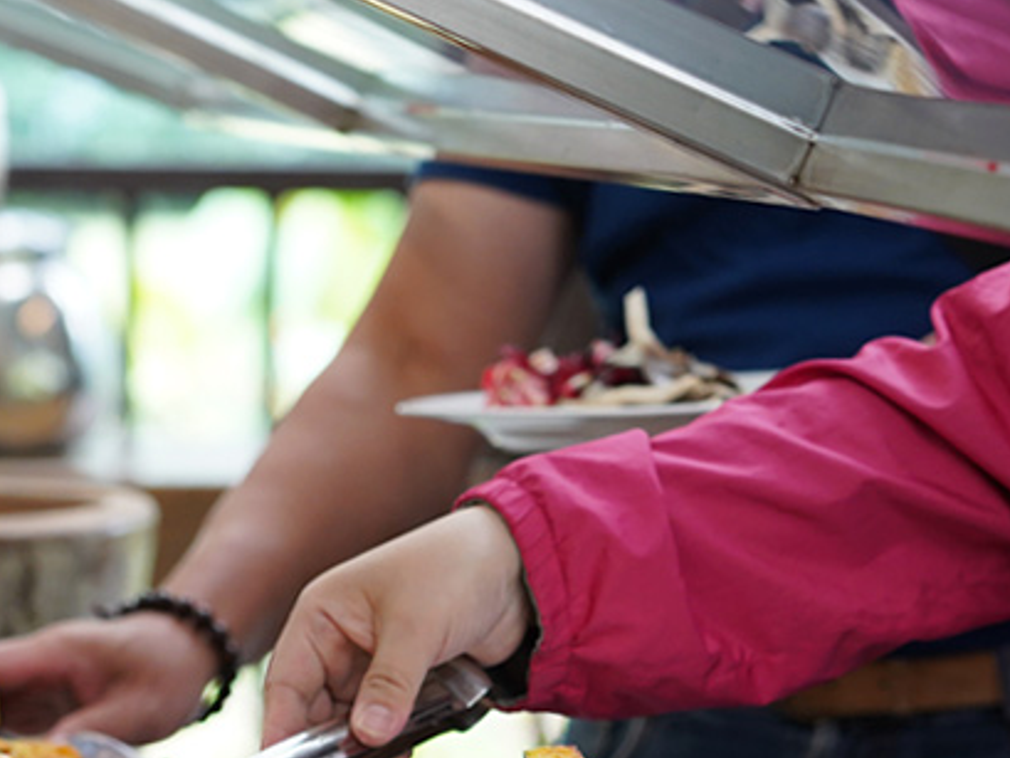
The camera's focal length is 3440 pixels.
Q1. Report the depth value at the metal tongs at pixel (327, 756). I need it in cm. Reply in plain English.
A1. The metal tongs at pixel (327, 756) is at a depth of 124.1 cm.

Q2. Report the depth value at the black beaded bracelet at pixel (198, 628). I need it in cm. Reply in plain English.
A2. The black beaded bracelet at pixel (198, 628) is at a depth of 154.4 cm.

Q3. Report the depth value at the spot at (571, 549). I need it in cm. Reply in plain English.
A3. The spot at (571, 549) is at a depth of 125.7 cm.

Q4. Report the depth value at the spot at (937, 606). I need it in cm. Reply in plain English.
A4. The spot at (937, 606) is at a depth of 130.6 cm.

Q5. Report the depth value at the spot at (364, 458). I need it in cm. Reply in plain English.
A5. The spot at (364, 458) is at a depth of 164.3 cm.

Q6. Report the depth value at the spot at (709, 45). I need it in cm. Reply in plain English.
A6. The spot at (709, 45) is at a depth of 105.1 cm.

